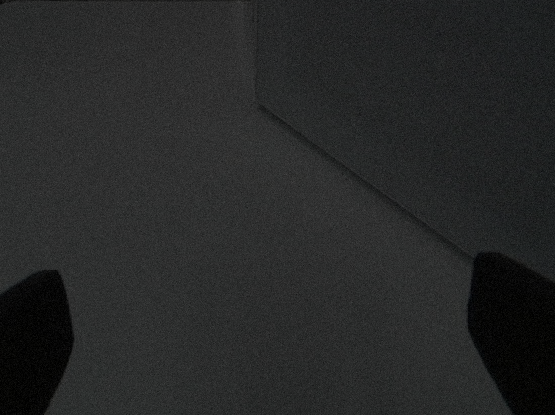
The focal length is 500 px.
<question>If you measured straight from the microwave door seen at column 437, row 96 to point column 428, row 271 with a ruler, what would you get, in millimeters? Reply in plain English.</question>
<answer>Taking depth into account, the microwave door seen at column 437, row 96 and point column 428, row 271 are 144 mm apart.</answer>
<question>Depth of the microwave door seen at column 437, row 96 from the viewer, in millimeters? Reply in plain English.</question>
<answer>Looking through the camera, the microwave door seen at column 437, row 96 is about 358 mm away.</answer>
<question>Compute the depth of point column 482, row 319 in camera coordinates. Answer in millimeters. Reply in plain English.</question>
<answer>Point column 482, row 319 has a depth from the camera of 119 mm.</answer>
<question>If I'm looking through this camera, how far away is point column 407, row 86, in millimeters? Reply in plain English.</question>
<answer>The distance from the camera to point column 407, row 86 comes out to 373 mm.</answer>
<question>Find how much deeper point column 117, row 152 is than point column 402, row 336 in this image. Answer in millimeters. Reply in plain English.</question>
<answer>Along the optical axis, point column 117, row 152 is offset behind point column 402, row 336 by 115 mm.</answer>
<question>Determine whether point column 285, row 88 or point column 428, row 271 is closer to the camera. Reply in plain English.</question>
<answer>Comparing point column 285, row 88 with point column 428, row 271, the nearer to the camera is point column 428, row 271.</answer>
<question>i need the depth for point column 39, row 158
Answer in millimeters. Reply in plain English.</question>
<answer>The z-distance from the camera to point column 39, row 158 is 487 mm.</answer>
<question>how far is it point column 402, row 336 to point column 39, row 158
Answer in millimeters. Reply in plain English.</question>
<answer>The direct distance between point column 402, row 336 and point column 39, row 158 works out to 371 mm.</answer>
